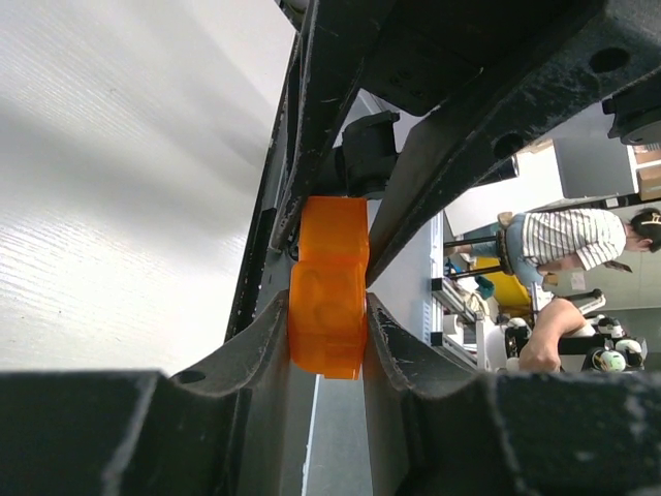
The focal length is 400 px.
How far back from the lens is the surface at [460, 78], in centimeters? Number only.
14.1
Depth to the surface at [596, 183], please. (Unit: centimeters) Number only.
234.1
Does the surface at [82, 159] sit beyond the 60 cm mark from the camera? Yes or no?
No.
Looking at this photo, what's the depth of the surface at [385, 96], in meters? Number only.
0.172
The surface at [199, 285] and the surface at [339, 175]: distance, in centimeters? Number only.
21.0
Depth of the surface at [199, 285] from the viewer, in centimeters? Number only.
37.4
